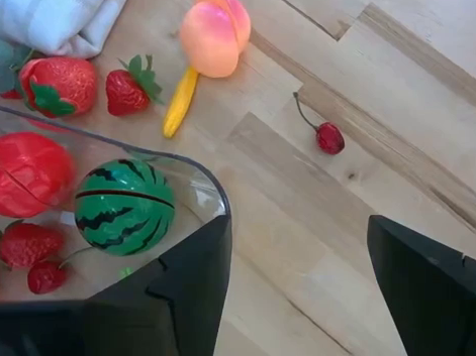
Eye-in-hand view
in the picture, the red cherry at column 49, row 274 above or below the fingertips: below
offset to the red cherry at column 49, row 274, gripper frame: left 17.2 cm; down 9.2 cm; forward 9.4 cm
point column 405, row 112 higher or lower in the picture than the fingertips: higher
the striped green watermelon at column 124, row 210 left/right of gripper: left
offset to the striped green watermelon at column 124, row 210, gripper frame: left 10.1 cm; down 3.2 cm; forward 7.7 cm
